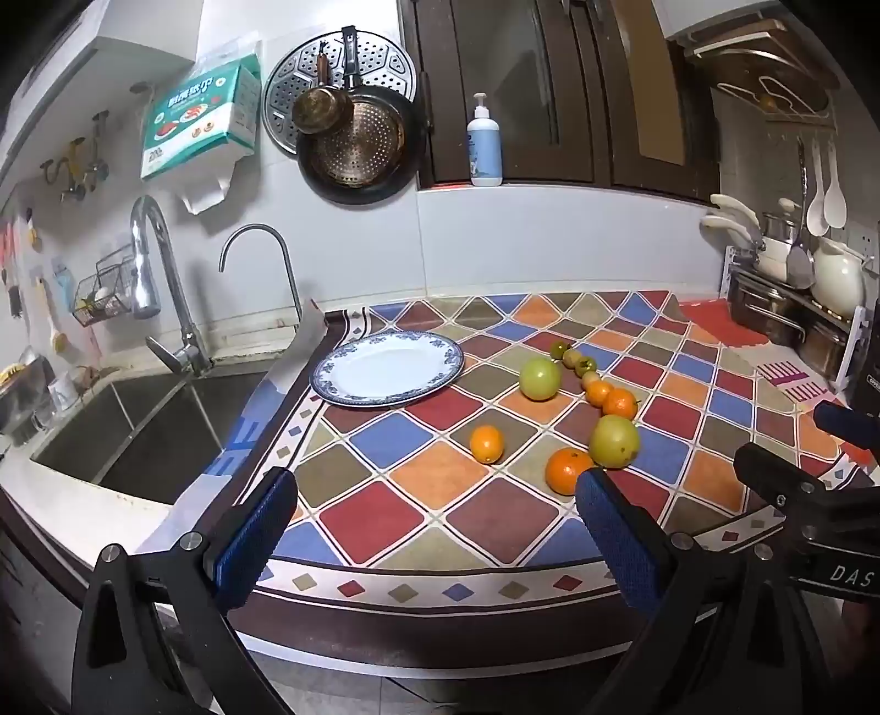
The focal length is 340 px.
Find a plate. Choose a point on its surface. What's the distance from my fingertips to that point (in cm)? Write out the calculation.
Where the fingertips would meet: at (435, 462), depth ≈ 13.1 cm
Plate: at (389, 368), depth ≈ 47.8 cm
Ahead = object depth - fingertip depth = 47.8 - 13.1 = 34.7 cm
Right of the fingertips ≈ -6.6 cm
Down from the fingertips ≈ -4.2 cm
Distance = sqrt(ahead^2 + right^2 + down^2) = sqrt(34.7^2 + (-6.6)^2 + (-4.2)^2) = 35.6 cm
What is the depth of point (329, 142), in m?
0.442
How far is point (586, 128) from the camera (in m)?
0.508
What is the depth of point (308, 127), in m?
0.391
